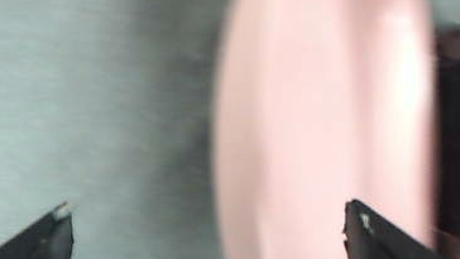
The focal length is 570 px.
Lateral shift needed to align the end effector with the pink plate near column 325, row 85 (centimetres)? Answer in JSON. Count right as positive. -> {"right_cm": 5.0}
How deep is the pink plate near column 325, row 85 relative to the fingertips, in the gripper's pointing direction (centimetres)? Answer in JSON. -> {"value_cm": 13.5}
